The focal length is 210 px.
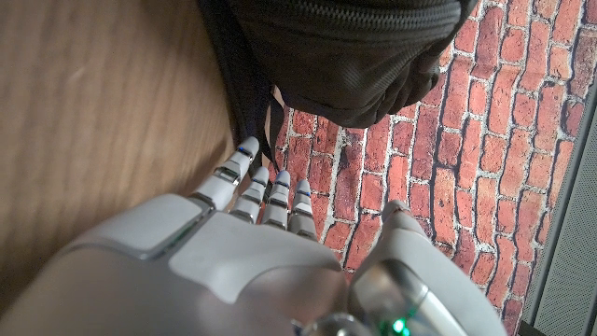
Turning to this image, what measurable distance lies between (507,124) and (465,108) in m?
0.13

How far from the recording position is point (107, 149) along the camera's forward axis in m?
0.08

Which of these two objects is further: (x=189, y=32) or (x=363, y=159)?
(x=363, y=159)

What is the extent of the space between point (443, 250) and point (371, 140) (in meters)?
0.33

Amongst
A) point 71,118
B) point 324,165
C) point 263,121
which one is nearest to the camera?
point 71,118

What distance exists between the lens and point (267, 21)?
88 mm

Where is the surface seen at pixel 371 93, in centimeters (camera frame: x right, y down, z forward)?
(4.7, -5.0, 13.9)

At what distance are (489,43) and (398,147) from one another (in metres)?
0.37

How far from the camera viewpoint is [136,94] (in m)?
0.08

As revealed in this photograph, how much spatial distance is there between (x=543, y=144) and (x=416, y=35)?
808 mm

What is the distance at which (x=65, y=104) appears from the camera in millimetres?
61

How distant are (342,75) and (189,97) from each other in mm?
88

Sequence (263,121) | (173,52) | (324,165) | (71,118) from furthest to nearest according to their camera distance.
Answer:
1. (324,165)
2. (263,121)
3. (173,52)
4. (71,118)

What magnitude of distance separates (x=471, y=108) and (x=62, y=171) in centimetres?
77.0

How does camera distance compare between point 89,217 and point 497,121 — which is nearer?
point 89,217

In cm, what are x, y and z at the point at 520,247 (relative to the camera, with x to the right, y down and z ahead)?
(61.9, 19.1, 58.8)

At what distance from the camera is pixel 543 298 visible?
43.14 inches

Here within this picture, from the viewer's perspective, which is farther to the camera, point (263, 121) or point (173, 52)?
point (263, 121)

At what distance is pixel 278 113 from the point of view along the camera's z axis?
0.26m

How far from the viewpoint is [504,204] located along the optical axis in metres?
0.59

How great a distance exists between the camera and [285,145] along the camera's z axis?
55.1 cm

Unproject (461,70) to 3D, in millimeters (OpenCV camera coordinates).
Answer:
(441, -268, 574)

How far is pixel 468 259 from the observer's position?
0.55 metres
